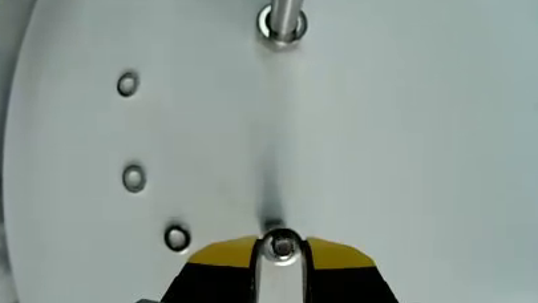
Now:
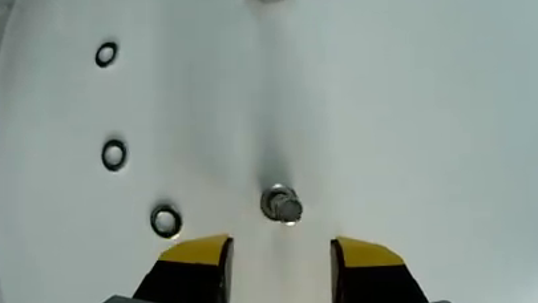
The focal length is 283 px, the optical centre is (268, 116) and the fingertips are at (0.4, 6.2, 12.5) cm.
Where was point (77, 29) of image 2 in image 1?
[99, 55]
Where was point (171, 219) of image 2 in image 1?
[182, 237]
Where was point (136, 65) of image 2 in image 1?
[154, 97]
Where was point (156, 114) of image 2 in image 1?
[172, 146]
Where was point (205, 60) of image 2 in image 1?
[218, 102]
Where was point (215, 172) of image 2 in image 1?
[224, 197]
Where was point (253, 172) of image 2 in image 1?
[256, 203]
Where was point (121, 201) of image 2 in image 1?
[138, 218]
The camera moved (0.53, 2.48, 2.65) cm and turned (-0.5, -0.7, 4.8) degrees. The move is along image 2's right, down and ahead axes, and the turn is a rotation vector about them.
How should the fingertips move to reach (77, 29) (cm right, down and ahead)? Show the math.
Same point in image 1: (99, 55)
Lens distortion: too large to triangulate
Estimated depth ≈ 17.0 cm
Right of the camera ≈ -14.4 cm
Down from the camera ≈ -6.6 cm
Offset = (right, down, depth) - fingertips = (-14.4, -6.6, 17.0) - (0.4, 6.2, 12.5) = (-14.8, -12.8, 4.5) cm
Is that point where the fingertips would close? no
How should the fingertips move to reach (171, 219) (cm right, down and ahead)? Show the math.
Same point in image 1: (182, 237)
Lens distortion: noticeable, but triangulation still works here
Corrected for the turn = (182, 237) rotated by (0.5, 0.7, -4.8) degrees = (196, 240)
Shift in x = 196 - 171 = 25 px
Pixels from centre = 196 - 268 = -72 px
Depth = (focal length · move right - pixels from centre · move ahead) / shift = (283 · 0.53 - (-72) · 2.65) / 25 = (149.99 - (-190.8)) / 25 = 340.79 / 25 = 13.6 cm
Right of the camera ≈ -5.1 cm
Down from the camera ≈ 5.4 cm
Offset = (right, down, depth) - fingertips = (-5.1, 5.4, 13.6) - (0.4, 6.2, 12.5) = (-5.5, -0.8, 1.1) cm
Is that point where the fingertips would close? no
